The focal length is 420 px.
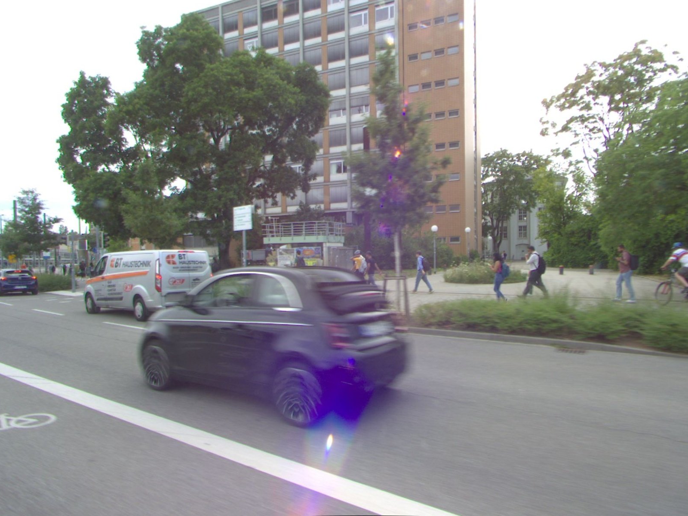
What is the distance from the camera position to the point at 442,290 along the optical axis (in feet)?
58.2

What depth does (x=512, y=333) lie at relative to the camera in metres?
8.67

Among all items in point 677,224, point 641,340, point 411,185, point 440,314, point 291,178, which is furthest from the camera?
point 291,178

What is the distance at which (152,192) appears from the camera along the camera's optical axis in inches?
716

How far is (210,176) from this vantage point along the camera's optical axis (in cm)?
3569

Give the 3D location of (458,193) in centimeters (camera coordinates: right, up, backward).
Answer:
(1362, 732, -4972)

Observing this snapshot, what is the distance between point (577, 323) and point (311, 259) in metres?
19.1

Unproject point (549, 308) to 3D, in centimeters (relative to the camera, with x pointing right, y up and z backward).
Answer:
(430, -103, -861)

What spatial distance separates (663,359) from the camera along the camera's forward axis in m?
6.64

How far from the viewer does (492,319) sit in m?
9.08

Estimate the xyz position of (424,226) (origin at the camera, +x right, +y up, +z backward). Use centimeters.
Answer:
(193, 72, -1001)

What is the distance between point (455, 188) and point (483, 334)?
43.5 m

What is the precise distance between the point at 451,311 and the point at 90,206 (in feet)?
96.8

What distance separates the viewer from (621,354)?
7055 millimetres

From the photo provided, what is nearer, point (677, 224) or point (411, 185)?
point (411, 185)

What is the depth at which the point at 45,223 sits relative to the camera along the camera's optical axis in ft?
102

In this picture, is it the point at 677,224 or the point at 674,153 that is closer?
the point at 674,153

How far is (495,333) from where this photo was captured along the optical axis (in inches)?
346

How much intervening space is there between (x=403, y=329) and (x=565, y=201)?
43198 mm

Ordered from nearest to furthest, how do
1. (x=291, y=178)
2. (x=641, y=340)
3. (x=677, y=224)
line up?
(x=641, y=340), (x=677, y=224), (x=291, y=178)

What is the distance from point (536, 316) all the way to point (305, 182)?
36.4 meters

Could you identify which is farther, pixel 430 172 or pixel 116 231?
pixel 116 231

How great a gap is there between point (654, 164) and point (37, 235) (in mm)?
36541
